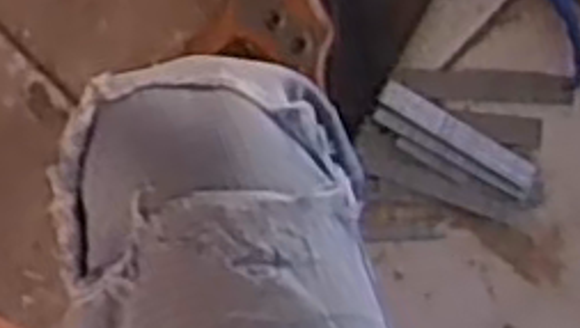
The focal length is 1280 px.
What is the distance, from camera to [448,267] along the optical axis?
87.9cm

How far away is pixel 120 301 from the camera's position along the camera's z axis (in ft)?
1.760

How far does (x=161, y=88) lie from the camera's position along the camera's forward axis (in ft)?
1.795

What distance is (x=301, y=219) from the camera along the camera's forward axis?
54.6 cm

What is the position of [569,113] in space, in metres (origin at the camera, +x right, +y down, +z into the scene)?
(0.197, -0.036, 0.896)

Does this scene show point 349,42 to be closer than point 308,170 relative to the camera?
No

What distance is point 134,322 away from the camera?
0.537 metres

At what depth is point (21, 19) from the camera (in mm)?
870

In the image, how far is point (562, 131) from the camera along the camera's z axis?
2.937ft

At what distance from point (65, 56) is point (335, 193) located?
36.4 cm

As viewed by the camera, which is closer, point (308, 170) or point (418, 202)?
point (308, 170)

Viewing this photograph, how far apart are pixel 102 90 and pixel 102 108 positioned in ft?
0.048

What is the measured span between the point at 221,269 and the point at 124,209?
4.8cm

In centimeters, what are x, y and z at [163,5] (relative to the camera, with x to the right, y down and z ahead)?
(-8.7, -11.0, 88.3)

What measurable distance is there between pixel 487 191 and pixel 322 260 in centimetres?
36.1

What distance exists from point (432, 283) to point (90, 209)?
0.383 meters

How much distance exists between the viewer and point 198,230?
0.528 m

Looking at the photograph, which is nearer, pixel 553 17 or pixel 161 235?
pixel 161 235

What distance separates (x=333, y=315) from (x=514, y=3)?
420 millimetres

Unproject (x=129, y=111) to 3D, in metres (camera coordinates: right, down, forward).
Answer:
(-0.068, -0.022, 0.539)

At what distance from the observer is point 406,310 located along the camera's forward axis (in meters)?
0.874
